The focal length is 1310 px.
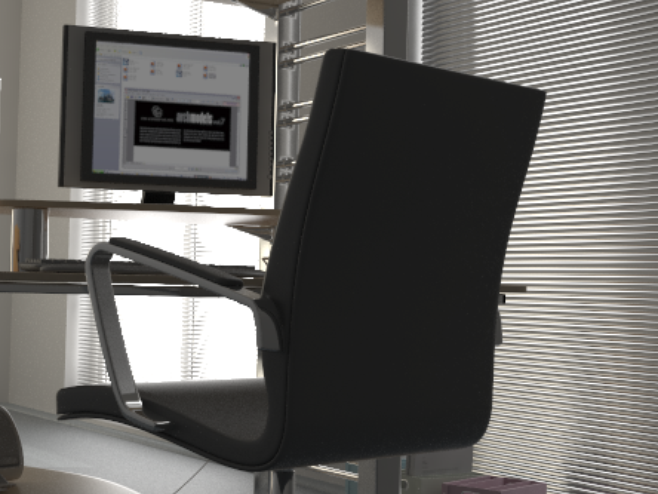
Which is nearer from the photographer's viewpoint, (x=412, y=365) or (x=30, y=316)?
(x=412, y=365)

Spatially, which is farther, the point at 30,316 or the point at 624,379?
the point at 30,316

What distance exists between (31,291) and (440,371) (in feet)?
2.92

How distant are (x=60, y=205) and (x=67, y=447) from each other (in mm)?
3117

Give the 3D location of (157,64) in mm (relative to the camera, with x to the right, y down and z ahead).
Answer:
(-401, -427, 3049)

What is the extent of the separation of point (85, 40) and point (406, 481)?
1580 mm

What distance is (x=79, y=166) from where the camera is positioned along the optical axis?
2987 millimetres

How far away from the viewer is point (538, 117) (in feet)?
7.03

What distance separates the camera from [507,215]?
2162 mm

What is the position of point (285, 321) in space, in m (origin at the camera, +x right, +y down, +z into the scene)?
(-0.06, 0.10, 1.85)

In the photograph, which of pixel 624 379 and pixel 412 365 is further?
pixel 624 379

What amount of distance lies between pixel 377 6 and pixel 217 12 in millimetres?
2707

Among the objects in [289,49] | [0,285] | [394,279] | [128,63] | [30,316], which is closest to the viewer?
[394,279]

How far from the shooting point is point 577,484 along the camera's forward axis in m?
3.80

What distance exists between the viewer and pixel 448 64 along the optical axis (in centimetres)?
433

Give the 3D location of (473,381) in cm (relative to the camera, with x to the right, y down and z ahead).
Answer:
(23, 22, 215)

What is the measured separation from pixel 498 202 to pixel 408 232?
0.22m

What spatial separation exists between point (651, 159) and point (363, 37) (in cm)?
135

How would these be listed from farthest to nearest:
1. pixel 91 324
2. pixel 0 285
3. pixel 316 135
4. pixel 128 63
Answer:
pixel 91 324 > pixel 128 63 > pixel 0 285 > pixel 316 135

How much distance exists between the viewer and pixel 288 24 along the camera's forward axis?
3472 millimetres

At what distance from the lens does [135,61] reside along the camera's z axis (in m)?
3.03

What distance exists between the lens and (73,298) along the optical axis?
674 centimetres

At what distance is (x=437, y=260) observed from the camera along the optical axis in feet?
6.74
